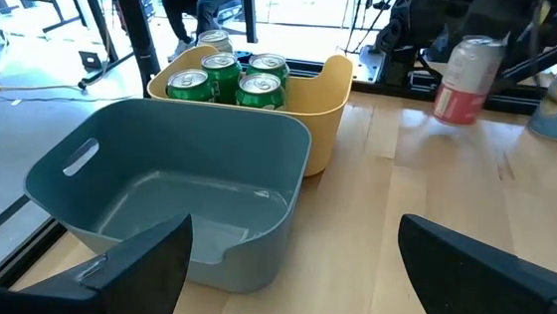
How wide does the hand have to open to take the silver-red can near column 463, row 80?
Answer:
6.3 centimeters, roughly.
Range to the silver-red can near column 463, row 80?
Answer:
About 46.4 centimeters from the camera.
